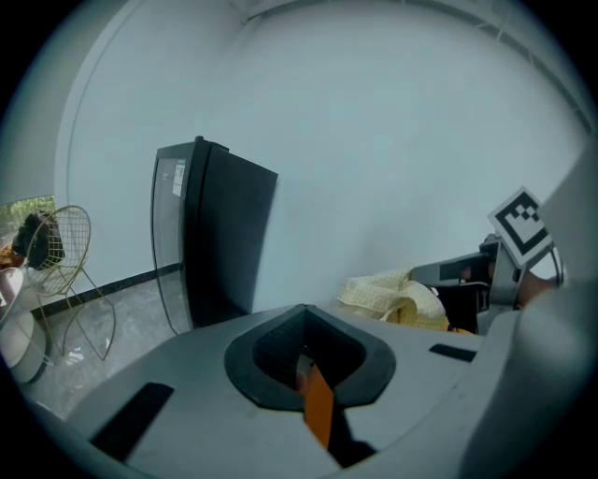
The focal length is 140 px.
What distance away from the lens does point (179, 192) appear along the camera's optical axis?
0.29 metres

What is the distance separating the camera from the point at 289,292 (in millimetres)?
711

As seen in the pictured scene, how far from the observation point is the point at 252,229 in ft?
1.88

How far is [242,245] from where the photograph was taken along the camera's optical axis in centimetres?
54.7

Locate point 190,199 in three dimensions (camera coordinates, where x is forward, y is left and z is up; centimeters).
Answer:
(29.2, 27.5, 9.8)

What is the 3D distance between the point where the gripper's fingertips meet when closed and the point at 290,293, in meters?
0.64

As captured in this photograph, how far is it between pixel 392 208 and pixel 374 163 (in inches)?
7.38

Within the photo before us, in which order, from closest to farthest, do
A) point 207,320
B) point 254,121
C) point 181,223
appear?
point 181,223 < point 207,320 < point 254,121

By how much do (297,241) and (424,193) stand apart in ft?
1.85

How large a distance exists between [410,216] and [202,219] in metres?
0.70

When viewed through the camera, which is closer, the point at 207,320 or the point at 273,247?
the point at 207,320

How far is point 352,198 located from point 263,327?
0.55 meters

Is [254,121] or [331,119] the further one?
[254,121]

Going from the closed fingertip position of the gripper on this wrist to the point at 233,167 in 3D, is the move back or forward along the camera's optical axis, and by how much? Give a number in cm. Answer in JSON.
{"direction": "forward", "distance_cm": 25.9}

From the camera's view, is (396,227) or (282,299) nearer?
(396,227)

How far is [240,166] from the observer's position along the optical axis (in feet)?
1.29

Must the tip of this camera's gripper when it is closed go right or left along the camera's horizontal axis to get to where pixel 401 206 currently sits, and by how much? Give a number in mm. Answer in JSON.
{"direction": "right", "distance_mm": 371}

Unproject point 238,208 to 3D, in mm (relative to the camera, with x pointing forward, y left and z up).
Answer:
(457, 214, 107)

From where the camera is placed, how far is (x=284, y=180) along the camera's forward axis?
61.9 centimetres

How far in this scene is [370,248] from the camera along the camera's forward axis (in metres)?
0.53

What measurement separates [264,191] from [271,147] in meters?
0.26

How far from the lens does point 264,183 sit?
529mm

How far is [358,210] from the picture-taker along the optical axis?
524mm

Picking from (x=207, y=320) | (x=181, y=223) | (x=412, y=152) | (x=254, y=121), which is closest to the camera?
(x=181, y=223)

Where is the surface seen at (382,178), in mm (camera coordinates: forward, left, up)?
(470, -311, 232)

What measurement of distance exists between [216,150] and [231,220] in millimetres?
223

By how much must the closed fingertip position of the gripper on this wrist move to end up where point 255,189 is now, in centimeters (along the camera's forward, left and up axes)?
(38.6, 17.7, 23.9)
